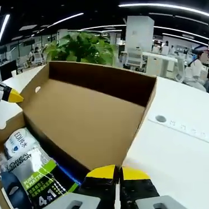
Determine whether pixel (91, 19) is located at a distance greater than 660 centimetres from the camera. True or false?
False
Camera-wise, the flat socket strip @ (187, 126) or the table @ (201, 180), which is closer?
The table
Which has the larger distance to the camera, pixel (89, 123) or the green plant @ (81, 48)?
The green plant @ (81, 48)
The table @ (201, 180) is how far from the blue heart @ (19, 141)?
43.7 centimetres
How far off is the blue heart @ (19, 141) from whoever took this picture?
21.3 centimetres
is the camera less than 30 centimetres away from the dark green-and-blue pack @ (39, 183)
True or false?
True
